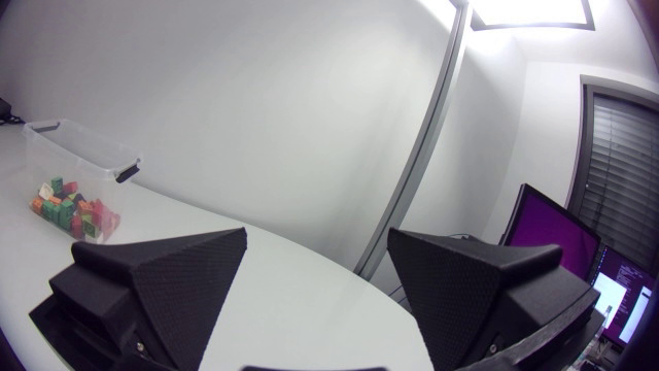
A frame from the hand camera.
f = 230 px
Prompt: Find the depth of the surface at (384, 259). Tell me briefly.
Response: The distance from the camera to the surface at (384, 259) is 1065 mm.

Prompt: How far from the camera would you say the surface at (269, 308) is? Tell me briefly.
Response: From where the picture was taken, the surface at (269, 308) is about 411 mm away.

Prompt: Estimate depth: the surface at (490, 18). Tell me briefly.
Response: From where the picture was taken, the surface at (490, 18) is about 608 mm away.

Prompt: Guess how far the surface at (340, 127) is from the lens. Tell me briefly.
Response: The camera sees the surface at (340, 127) at a depth of 843 mm.

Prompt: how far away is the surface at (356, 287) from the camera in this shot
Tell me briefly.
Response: The depth of the surface at (356, 287) is 648 mm.

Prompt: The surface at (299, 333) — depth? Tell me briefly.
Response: The depth of the surface at (299, 333) is 371 mm.

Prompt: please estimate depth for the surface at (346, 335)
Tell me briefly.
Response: The camera sees the surface at (346, 335) at a depth of 410 mm.

